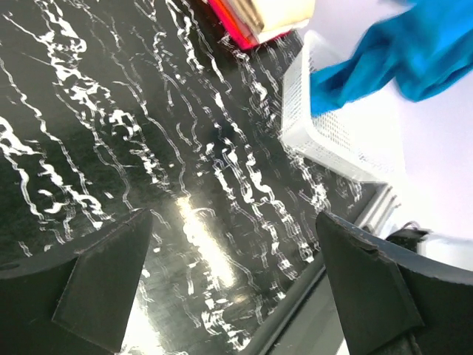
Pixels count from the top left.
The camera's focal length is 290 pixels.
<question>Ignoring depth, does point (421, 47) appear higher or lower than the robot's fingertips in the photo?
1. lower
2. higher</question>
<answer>2</answer>
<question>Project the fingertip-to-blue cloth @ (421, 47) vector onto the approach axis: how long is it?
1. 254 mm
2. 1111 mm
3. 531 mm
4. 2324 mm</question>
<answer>1</answer>
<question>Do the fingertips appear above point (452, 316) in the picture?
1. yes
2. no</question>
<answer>1</answer>
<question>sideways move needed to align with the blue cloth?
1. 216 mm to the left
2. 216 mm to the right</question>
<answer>2</answer>
